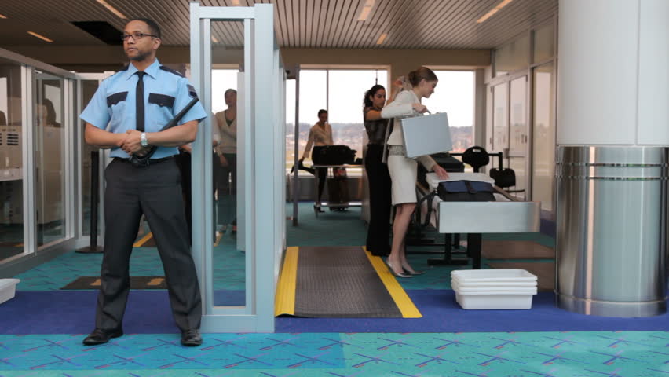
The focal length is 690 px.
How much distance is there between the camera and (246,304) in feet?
12.4

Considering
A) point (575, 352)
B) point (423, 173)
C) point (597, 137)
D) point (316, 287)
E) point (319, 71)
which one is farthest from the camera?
point (319, 71)

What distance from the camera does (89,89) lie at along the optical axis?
6.88 m

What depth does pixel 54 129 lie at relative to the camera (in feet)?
21.1

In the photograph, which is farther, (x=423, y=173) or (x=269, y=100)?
(x=423, y=173)

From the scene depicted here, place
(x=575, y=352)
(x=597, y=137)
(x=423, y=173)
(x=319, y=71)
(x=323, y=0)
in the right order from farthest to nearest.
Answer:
1. (x=319, y=71)
2. (x=323, y=0)
3. (x=423, y=173)
4. (x=597, y=137)
5. (x=575, y=352)

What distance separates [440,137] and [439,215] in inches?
24.9

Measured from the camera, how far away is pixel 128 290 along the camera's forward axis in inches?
141

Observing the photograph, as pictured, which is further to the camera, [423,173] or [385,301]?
[423,173]

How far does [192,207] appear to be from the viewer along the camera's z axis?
3.65 m

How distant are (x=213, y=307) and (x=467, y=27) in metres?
8.80

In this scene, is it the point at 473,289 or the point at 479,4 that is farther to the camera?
the point at 479,4

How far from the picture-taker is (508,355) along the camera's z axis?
334 cm

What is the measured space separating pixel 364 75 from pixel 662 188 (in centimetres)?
1051

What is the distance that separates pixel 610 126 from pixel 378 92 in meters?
2.72

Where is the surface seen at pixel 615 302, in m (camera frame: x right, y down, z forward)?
(1.69, 0.69, 4.12)

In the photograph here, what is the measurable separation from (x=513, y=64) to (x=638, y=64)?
28.4 feet

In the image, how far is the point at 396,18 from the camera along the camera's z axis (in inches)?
417

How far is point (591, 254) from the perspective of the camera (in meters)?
4.16

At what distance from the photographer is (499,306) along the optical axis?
4309 millimetres

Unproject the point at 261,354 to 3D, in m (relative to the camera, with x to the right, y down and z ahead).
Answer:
(-0.35, 0.81, 3.33)

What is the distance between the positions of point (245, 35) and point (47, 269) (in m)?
3.22

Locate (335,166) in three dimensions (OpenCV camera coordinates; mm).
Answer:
(18, -346, 10594)
